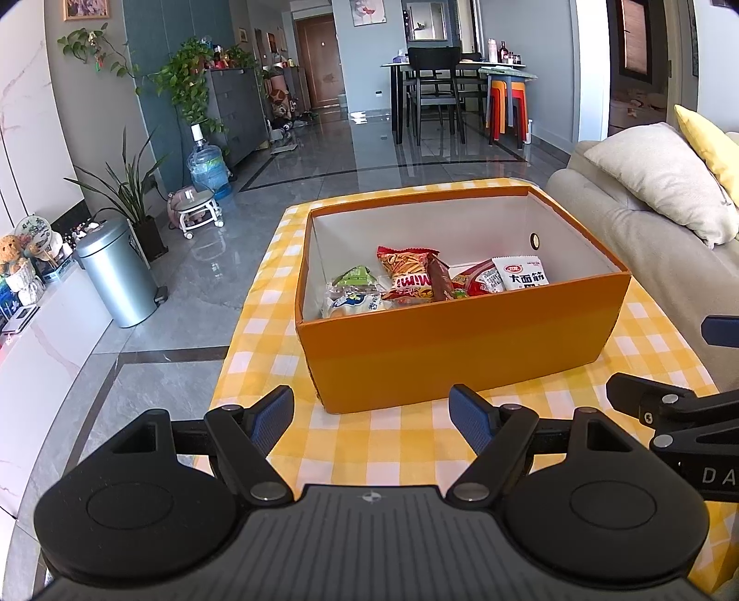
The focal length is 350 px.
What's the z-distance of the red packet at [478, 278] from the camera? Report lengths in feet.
The red packet at [478, 278] sits about 1.3 feet away.
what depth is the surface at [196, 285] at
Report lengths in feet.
4.4 feet from the camera.
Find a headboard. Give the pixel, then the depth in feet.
The camera can't see the headboard from here.
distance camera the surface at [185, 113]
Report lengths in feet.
6.7 feet.
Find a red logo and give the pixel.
[511, 270]
